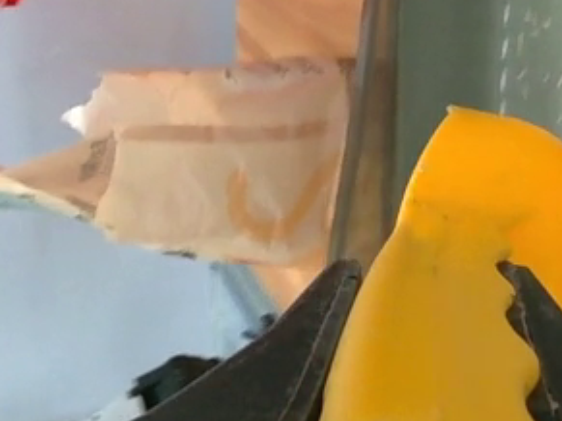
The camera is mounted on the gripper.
the spot at (33, 196) distance from lens (mm):
493
the spot at (26, 68) distance from viewpoint (mm):
929
nearer of the spot at (402, 354) and the spot at (226, 286):
spot at (402, 354)
the spot at (95, 134) camera range (mm):
464
3D distance between the spot at (464, 230) and the spot at (402, 354) (mm):
66
the spot at (441, 201) ↔ the spot at (226, 286) distance (mm):
917
